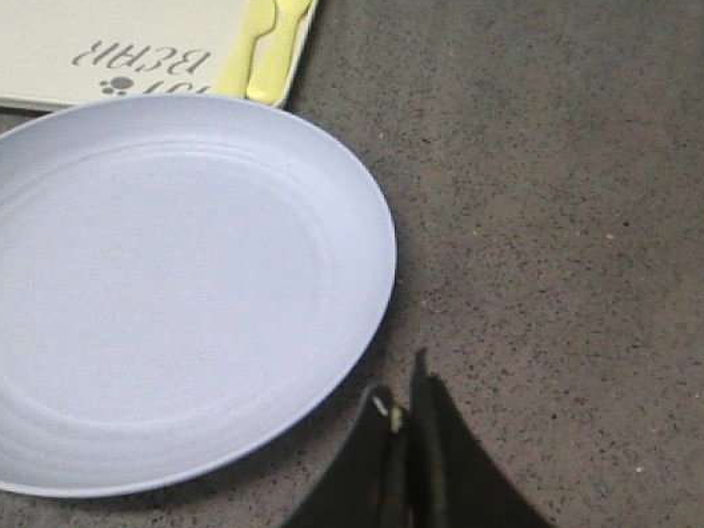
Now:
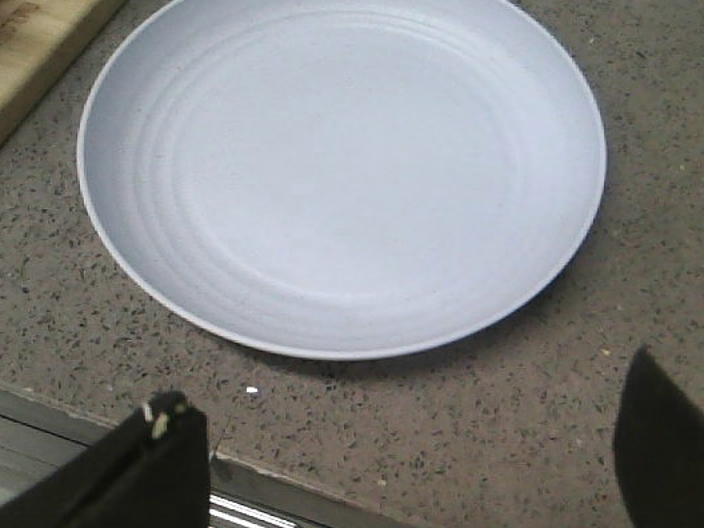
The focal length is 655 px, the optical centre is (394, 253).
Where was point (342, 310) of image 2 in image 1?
[161, 435]
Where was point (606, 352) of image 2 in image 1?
hidden
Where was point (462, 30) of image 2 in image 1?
[256, 144]
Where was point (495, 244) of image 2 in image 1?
[311, 336]
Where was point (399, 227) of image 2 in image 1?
[215, 339]
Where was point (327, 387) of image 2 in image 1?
[152, 519]
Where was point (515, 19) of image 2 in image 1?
[301, 128]
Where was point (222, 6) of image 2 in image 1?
[10, 159]
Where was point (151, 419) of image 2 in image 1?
on the gripper
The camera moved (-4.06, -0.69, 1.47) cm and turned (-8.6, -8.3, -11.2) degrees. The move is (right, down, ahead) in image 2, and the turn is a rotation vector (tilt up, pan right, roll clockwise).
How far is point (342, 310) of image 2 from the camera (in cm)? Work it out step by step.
In image 1: (161, 435)
Lens distortion: small
Without the rotation = (161, 435) rotated by (8.6, 8.3, 11.2) degrees = (248, 292)
Shift in x = 248 - 342 = -94 px
Pixels from centre = 248 - 394 = -146 px
Depth = (focal length * move right - pixels from centre * move ahead) / shift = (655 * (-4.06) - (-146) * 1.47) / (-94) = (-2659.3 - (-214.62)) / (-94) = -2444.68 / (-94) = 26.0 cm
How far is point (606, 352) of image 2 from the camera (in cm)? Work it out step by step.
In image 1: hidden, so can't triangulate
Depth by eye: about 27.0 cm
